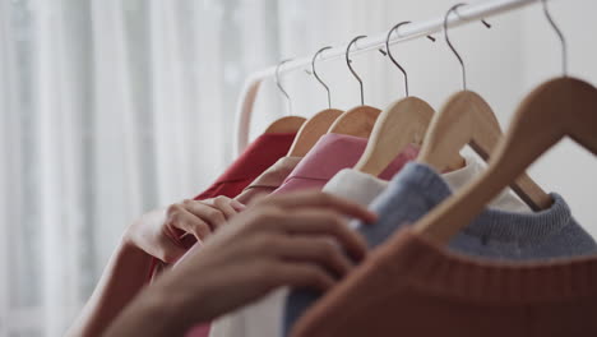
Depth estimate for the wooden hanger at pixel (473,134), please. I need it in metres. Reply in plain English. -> Along the camera's viewing axis, the wooden hanger at pixel (473,134) is 1.23 meters out.
